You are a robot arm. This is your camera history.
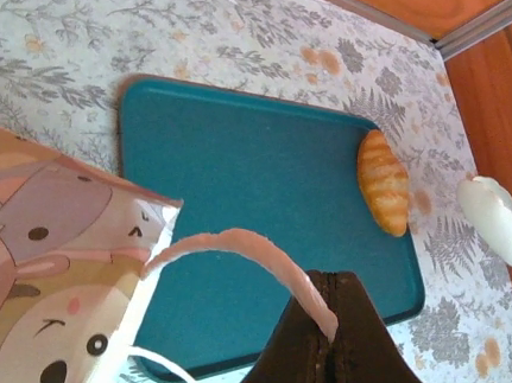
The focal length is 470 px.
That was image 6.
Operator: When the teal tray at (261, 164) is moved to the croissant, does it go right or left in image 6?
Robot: Right.
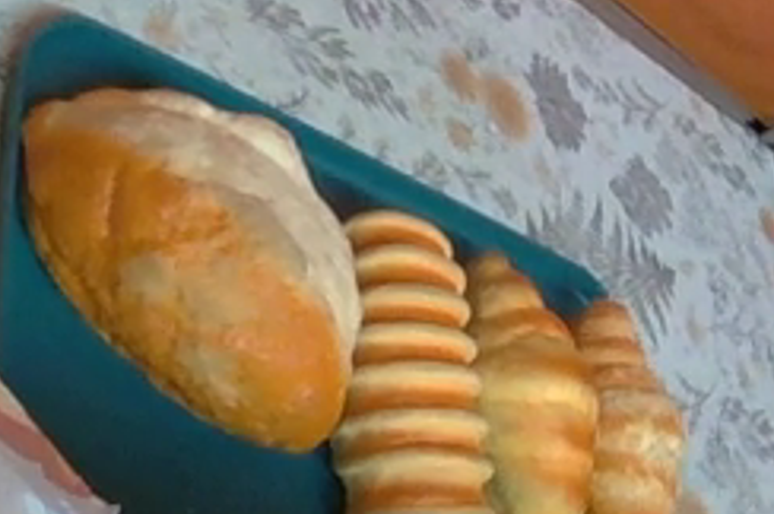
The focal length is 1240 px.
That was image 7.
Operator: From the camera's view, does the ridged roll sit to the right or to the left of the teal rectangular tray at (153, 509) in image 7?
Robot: Right.
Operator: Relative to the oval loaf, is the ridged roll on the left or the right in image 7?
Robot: Right.
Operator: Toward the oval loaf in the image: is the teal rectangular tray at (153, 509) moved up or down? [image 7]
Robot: Up.
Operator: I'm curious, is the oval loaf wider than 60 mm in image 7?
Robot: Yes.
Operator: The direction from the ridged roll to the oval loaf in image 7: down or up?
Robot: Up.
